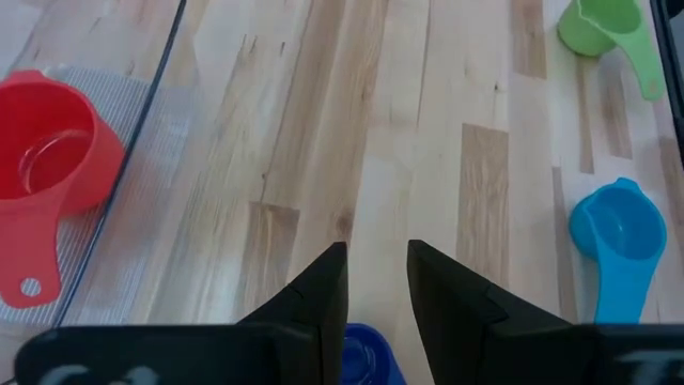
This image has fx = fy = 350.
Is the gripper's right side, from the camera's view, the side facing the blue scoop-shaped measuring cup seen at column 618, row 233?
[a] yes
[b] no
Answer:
a
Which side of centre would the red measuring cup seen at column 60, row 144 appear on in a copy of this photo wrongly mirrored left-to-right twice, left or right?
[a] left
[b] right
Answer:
a
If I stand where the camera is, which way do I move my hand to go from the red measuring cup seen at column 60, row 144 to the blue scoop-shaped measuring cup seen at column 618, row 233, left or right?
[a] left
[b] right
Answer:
b
